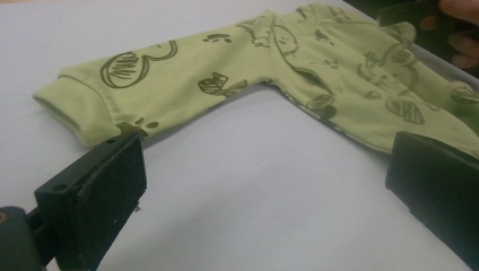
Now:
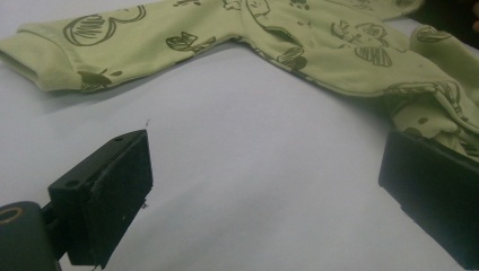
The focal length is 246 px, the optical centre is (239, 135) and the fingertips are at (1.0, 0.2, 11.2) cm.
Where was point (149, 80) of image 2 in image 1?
[182, 128]
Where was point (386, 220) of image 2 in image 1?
out of view
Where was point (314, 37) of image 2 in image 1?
[342, 81]
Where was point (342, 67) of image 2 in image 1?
[373, 120]
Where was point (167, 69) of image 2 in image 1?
[200, 116]
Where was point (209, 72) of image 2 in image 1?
[240, 120]
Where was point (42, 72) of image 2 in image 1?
[85, 129]
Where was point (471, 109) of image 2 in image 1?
out of view
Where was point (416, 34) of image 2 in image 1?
[449, 91]
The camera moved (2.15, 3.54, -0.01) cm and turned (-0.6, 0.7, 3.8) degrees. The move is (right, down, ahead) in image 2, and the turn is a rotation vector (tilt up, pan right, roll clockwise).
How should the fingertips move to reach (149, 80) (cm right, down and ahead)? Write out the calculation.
Same point in image 1: (182, 128)
Lens distortion: small
Without the rotation = (182, 128) rotated by (0.6, -0.7, -3.8) degrees = (178, 129)
Shift in y = 129 - 80 = 49 px
Pixels from centre = 129 - 135 = -6 px
Depth = (focal length × move down - pixels from centre × move ahead) / shift = (246 × 3.54 - (-6) × (-0.01)) / 49 = (870.84 - 0.06) / 49 = 870.78 / 49 = 17.8 cm
Right of the camera = (x - centre x) × depth / focal length = (149 - 239) × 17.8 / 246 = -6.5 cm
Down from the camera = (y - centre y) × depth / focal length = (80 - 135) × 17.8 / 246 = -4.0 cm
Offset = (right, down, depth) - fingertips = (-6.5, -4.0, 17.8) - (1.0, 0.2, 11.2) = (-7.5, -4.2, 6.6) cm
Between the fingers? no
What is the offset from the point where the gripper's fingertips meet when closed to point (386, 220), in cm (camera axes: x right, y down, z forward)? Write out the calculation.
Same point in image 1: out of view, so can't triangulate
Estimated depth ≈ 13.9 cm
Right of the camera = (x - centre x) × depth / focal length = (386 - 239) × 13.9 / 246 = 8.3 cm
Down from the camera = (y - centre y) × depth / focal length = (220 - 135) × 13.9 / 246 = 4.8 cm
Offset = (right, down, depth) - fingertips = (8.3, 4.8, 13.9) - (1.0, 0.2, 11.2) = (7.3, 4.6, 2.7) cm
Between the fingers? no
